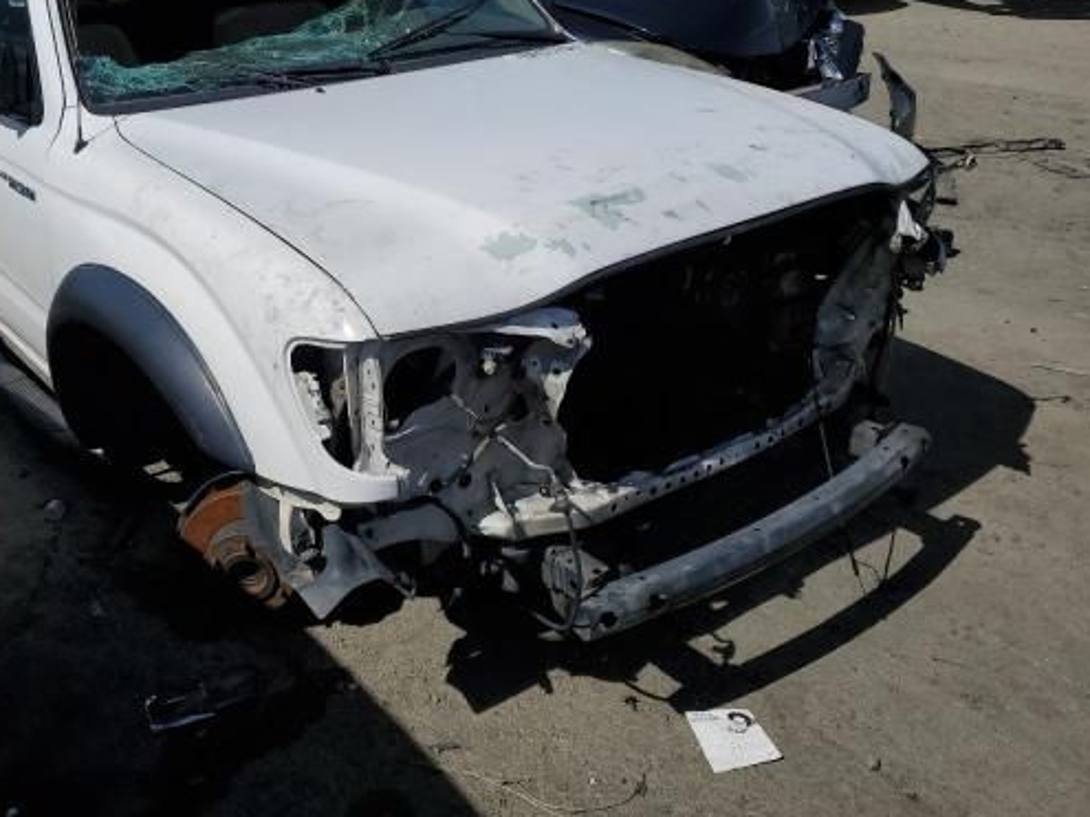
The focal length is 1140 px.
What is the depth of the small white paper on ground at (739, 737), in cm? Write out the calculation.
Edge pixels: (685, 715), (782, 756)
Real size: about 24.5 cm
Apparent size = sqrt((782 - 685)^2 + (756 - 715)^2) = 105 px
Depth = focal length * real size / apparent size = 1140 * 24.5 / 105 = 266.0 cm
